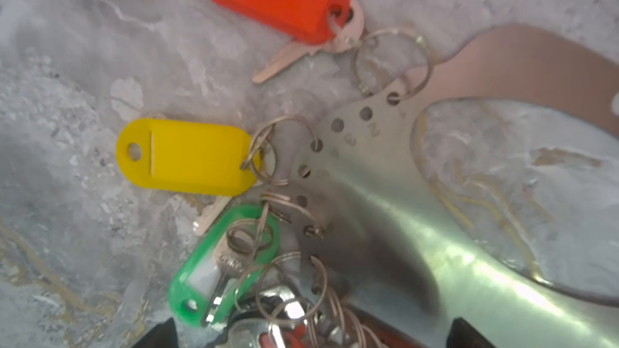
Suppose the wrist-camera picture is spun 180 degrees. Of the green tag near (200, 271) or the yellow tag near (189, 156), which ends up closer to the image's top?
the green tag
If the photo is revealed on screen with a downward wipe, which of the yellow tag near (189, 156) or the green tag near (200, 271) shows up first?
the yellow tag
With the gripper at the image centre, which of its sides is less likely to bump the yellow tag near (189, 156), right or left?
right
